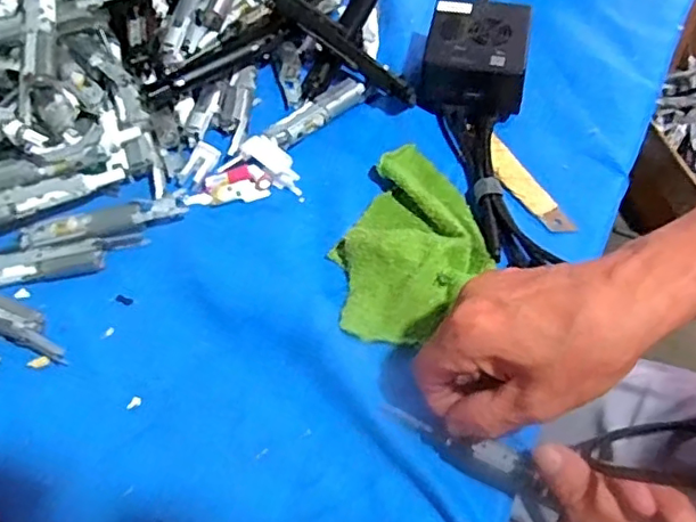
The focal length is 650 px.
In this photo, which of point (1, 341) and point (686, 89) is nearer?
point (1, 341)

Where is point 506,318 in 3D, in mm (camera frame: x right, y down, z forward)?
(73, 26, 289)

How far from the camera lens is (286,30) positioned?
50.6cm

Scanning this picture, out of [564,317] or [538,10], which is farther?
[538,10]

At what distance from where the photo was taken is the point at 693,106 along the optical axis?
1167 mm

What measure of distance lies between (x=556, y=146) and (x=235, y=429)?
0.947ft

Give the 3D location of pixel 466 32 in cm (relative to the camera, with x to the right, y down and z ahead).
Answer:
(8.6, -16.5, 45.5)

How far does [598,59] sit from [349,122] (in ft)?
0.67

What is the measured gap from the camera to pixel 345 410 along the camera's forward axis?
0.36 metres

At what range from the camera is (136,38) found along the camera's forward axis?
49.6cm

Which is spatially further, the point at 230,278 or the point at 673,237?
the point at 230,278

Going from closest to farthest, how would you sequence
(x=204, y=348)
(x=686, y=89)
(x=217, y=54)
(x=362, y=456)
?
(x=362, y=456) → (x=204, y=348) → (x=217, y=54) → (x=686, y=89)

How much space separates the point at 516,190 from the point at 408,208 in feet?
0.25

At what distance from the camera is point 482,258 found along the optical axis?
1.302 ft

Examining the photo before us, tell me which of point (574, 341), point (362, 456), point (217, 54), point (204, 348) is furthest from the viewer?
point (217, 54)

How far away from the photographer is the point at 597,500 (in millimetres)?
302

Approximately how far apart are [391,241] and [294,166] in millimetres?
100

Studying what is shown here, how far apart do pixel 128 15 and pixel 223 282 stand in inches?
9.12

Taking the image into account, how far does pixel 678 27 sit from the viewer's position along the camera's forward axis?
19.59 inches

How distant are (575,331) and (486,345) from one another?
4.0 centimetres

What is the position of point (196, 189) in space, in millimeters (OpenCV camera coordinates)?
(-103, -50, 459)

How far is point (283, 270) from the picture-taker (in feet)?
1.33

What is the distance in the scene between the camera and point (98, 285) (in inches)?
16.79
